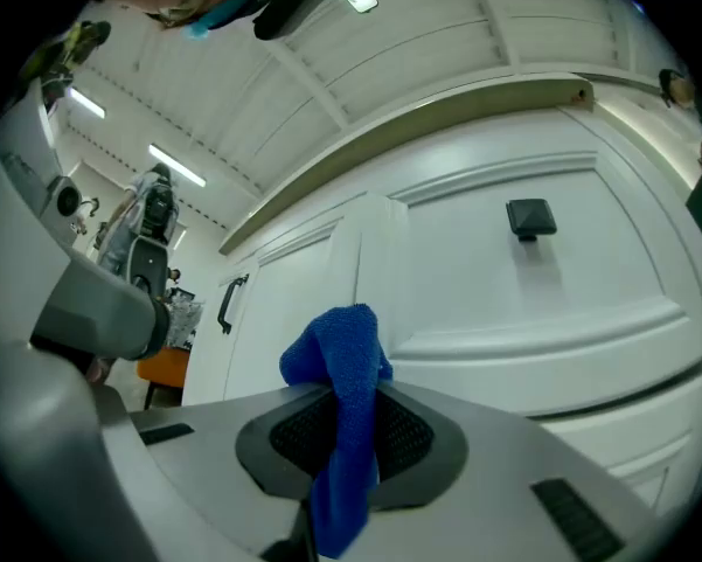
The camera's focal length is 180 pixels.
How far from the camera would you say the surface at (x=279, y=141) is?
A. 202.9cm
B. 610.8cm
C. 117.0cm
D. 352.1cm
A

How far from the camera would you say the surface at (x=249, y=216) is?
A. 75.1cm
B. 43.2cm
B

How far from the camera would you say the surface at (x=318, y=251) is?
A. 12.0cm
B. 6.5cm
C. 22.4cm
C

How far from the camera would you say the surface at (x=258, y=220) is?
A. 17.1cm
B. 26.8cm
C. 41.9cm
D. 65.5cm
C

How far from the camera would you say the surface at (x=328, y=358) is?
A. 9.0cm
B. 13.0cm
C. 6.2cm
D. 4.3cm
A

How far from the camera would you say the surface at (x=422, y=383) is?
A. 21.4cm
B. 13.9cm
C. 9.0cm
C

